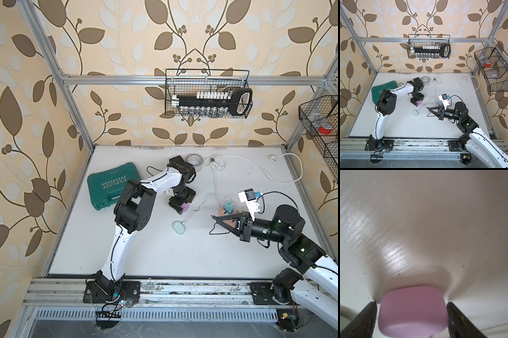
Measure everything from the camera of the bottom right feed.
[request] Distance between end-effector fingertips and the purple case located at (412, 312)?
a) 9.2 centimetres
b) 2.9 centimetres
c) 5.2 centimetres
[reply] b
